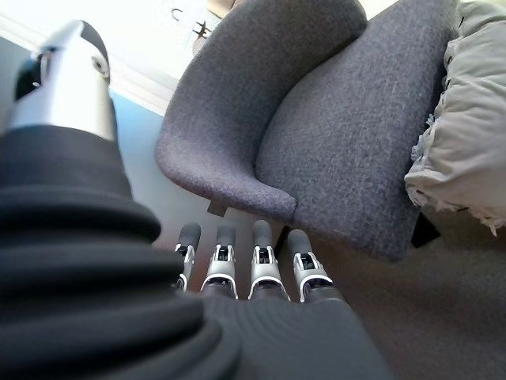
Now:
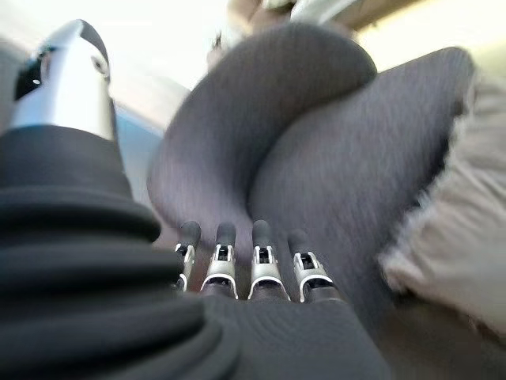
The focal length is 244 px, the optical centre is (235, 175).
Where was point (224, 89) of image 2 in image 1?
[220, 65]
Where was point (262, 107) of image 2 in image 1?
[259, 78]
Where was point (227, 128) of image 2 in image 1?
[226, 103]
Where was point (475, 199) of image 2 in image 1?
[478, 99]
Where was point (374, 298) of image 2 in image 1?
[397, 210]
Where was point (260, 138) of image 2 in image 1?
[260, 109]
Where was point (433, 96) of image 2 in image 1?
[426, 25]
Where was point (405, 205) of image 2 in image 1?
[414, 122]
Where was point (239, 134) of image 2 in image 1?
[239, 107]
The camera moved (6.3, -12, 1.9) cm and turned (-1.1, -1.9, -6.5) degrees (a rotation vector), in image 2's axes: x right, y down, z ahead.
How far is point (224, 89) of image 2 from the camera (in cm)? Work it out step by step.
In image 1: (220, 65)
Lens distortion: small
Without the rotation = (220, 65) rotated by (1.1, 1.9, 6.5) degrees = (241, 59)
Parallax in y = 59 - 89 = -30 px
Pixels from centre = 59 - 175 = -116 px
Depth = (focal length * move down - pixels from centre * move ahead) / parallax = (244 * (-12) - (-116) * 1.9) / (-30) = (-2928 - (-220.4)) / (-30) = -2707.6 / (-30) = 90.3 cm
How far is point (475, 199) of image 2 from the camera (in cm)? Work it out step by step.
In image 1: (478, 99)
Lens distortion: too large to triangulate
Estimated depth ≈ 37.4 cm
